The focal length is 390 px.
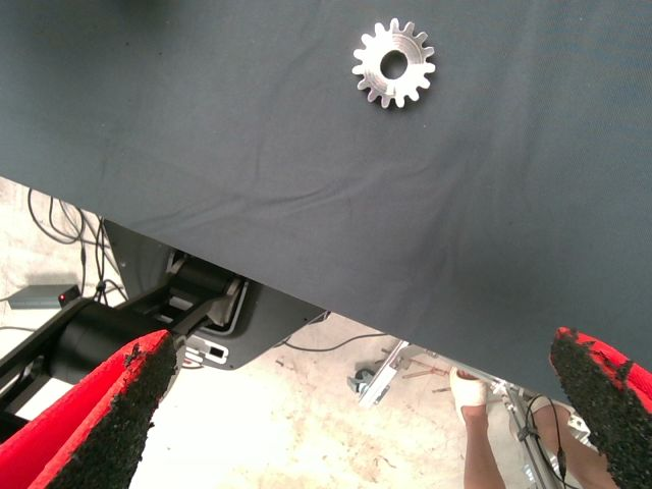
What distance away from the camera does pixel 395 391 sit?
1.512 m

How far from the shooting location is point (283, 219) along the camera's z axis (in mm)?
316

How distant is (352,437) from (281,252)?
1.527 meters

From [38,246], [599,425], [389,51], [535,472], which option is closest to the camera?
[599,425]

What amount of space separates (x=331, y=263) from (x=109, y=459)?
0.259m

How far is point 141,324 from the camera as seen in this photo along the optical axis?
2.062ft

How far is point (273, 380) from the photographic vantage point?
157.1cm

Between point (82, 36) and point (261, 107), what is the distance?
0.142 metres

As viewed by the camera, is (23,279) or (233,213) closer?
(233,213)

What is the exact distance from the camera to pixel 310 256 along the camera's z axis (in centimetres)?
32.4

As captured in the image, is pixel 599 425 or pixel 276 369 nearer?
pixel 599 425

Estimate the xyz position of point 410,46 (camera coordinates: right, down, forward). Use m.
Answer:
(0.049, -0.122, 0.246)

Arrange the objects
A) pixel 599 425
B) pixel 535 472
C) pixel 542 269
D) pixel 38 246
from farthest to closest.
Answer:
pixel 38 246
pixel 535 472
pixel 542 269
pixel 599 425

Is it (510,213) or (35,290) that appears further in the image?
(35,290)

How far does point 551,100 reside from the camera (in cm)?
26.1

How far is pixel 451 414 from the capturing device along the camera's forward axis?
1.519 meters

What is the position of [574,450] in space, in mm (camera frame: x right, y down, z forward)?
(667, 584, 1067)

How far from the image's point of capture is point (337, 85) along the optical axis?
0.903 feet

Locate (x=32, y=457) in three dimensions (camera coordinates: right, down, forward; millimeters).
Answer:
(-50, 36, 65)

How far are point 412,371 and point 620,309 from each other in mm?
1249

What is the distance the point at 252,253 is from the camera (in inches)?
12.91

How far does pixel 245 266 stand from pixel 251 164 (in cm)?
8.7

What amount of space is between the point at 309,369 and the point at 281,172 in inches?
53.16
